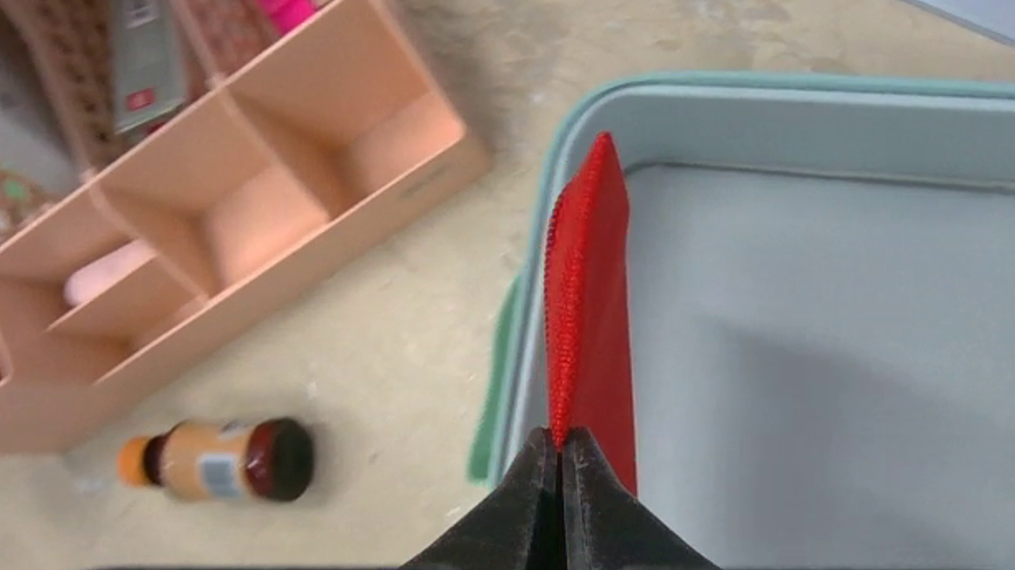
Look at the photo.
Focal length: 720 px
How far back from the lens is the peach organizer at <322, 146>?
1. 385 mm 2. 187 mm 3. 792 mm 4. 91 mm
1.
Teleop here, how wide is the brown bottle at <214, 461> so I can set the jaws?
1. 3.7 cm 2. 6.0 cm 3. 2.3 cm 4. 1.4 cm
1.
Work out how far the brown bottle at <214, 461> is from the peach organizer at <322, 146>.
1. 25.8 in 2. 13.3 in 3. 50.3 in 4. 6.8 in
4.
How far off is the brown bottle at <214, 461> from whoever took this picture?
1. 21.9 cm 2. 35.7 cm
2.
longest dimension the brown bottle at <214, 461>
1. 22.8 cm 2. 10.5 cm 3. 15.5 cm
2.
